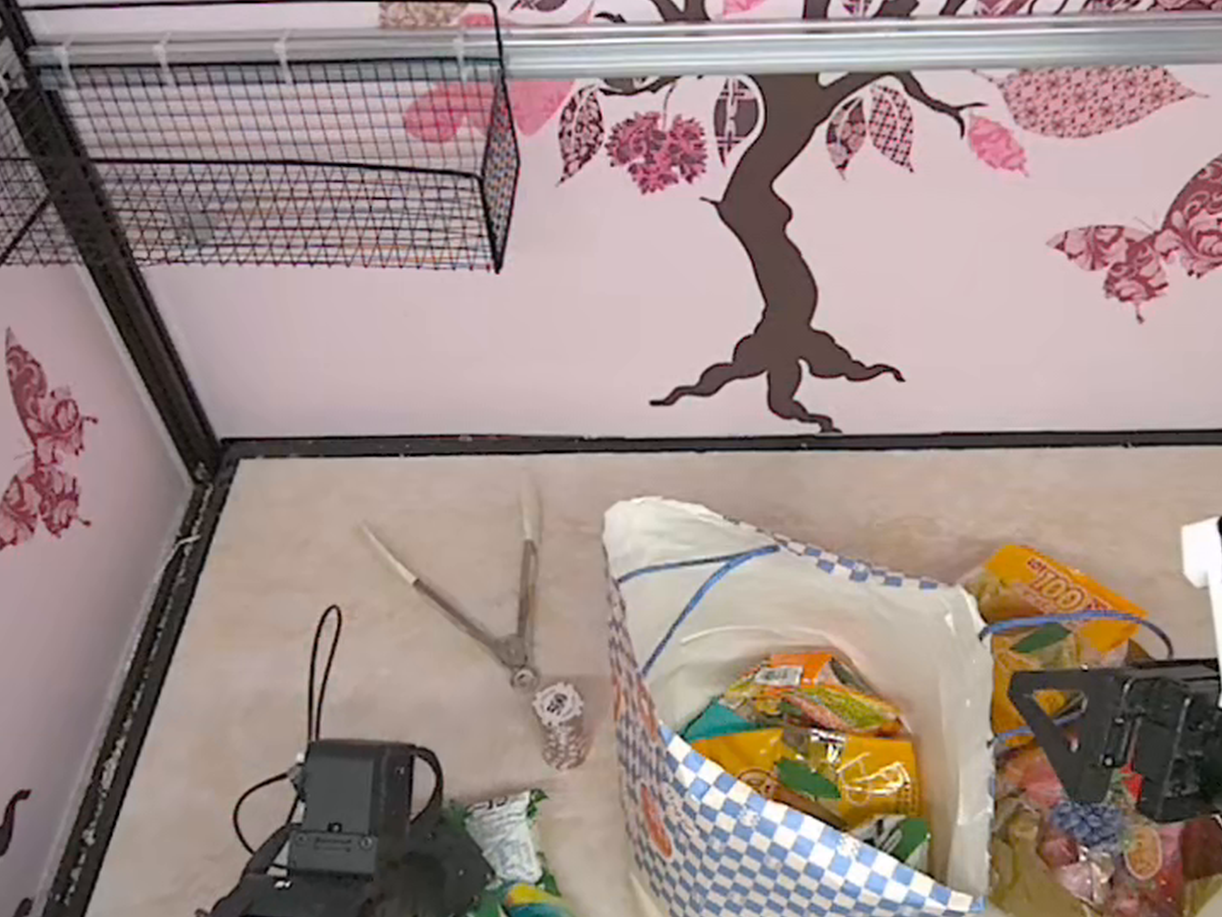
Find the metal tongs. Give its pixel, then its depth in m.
(520, 667), 1.061 m
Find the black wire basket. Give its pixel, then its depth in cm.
(207, 169), 124.1 cm
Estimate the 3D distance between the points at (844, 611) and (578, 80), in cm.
47.8
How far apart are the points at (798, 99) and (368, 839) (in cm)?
66.8
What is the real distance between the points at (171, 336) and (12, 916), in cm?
52.8
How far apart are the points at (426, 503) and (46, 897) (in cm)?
46.2
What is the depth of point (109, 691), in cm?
112.6
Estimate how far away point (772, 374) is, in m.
1.23
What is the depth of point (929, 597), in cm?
81.2
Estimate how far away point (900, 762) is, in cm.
93.0
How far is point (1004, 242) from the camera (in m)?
1.12
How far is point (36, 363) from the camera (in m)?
1.00
